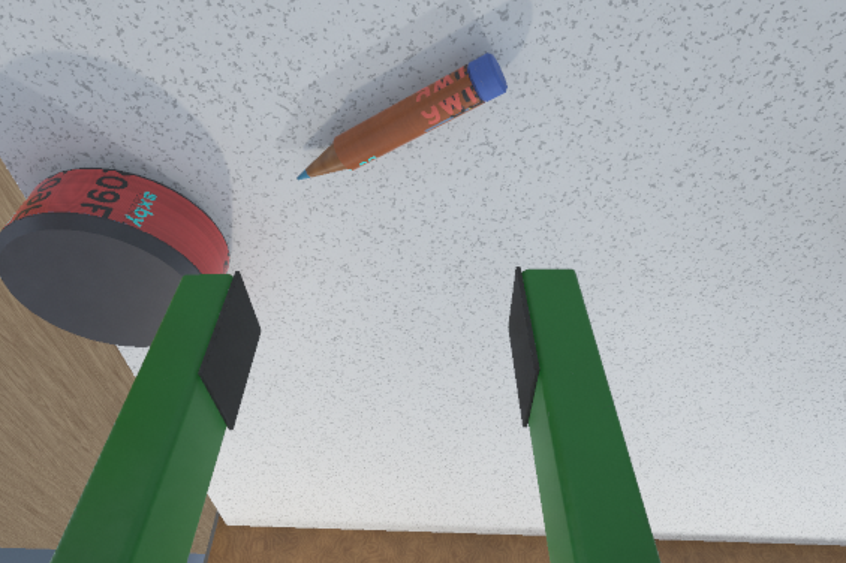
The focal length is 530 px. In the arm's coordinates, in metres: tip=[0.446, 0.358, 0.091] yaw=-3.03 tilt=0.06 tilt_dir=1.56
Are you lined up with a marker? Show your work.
Marker: at (412, 117)
Going straight down, the gripper lands at: (401, 40)
Gap right in the image ≈ 0.004 m
Gap up in the image ≈ -0.021 m
Image right, in the arm's axes = (cos(yaw), sin(yaw)) = (cos(-3.03), sin(-3.03)) = (-0.994, -0.111)
Image up, in the arm's axes = (-sin(yaw), cos(yaw)) = (0.111, -0.994)
Move = gap right × image right + gap up × image up = 0.004 × (-0.994, -0.111) + (-0.021) × (0.111, -0.994) = (-0.006, 0.020) m
Target = tip + move = (0.446, 0.358) + (-0.006, 0.020) = (0.440, 0.378) m
Distance to move = √((-0.006)² + 0.020²) = 0.021 m
Lined up (within 0.02 m)? 0.021 ≥ 0.02, so no
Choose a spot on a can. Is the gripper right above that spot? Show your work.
Can: at (105, 252)
Going straight down, the gripper lands at: (401, 40)
Gap right in the image ≈ -0.114 m
Gap up in the image ≈ -0.063 m
Image right, in the arm's axes = (cos(yaw), sin(yaw)) = (cos(-3.03), sin(-3.03)) = (-0.994, -0.111)
Image up, in the arm's axes = (-sin(yaw), cos(yaw)) = (0.111, -0.994)
Move = gap right × image right + gap up × image up = -0.114 × (-0.994, -0.111) + (-0.063) × (0.111, -0.994) = (0.106, 0.075) m
Target = tip + move = (0.446, 0.358) + (0.106, 0.075) = (0.552, 0.433) m
Distance to move = √(0.106² + 0.075²) = 0.130 m
Lined up (within 0.02 m)? 0.130 ≥ 0.02, so no
